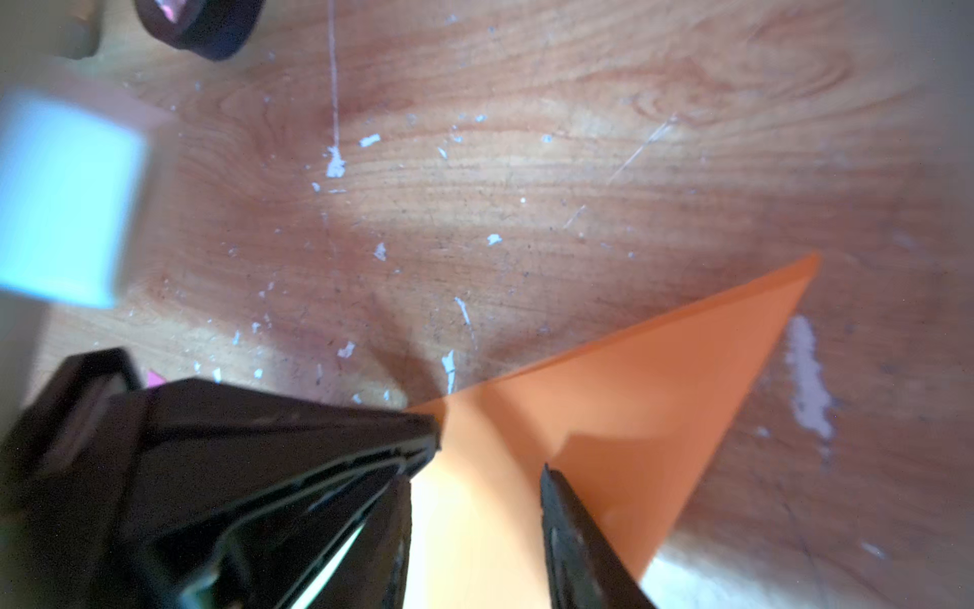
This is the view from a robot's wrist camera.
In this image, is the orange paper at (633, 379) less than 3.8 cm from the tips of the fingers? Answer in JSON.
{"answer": false}
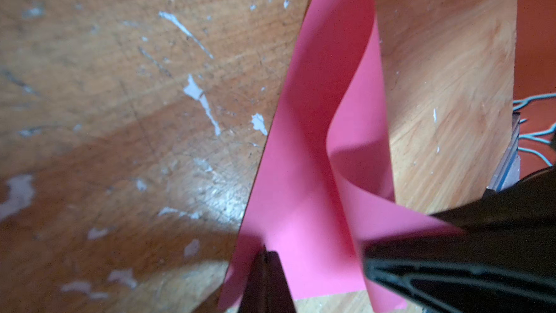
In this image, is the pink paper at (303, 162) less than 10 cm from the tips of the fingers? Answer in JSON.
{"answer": true}
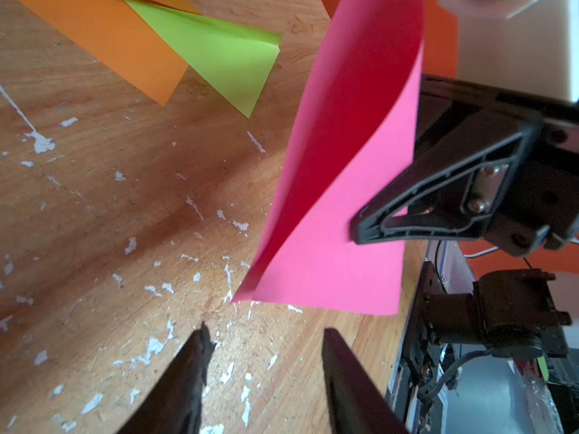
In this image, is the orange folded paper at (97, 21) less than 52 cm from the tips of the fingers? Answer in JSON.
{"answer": true}
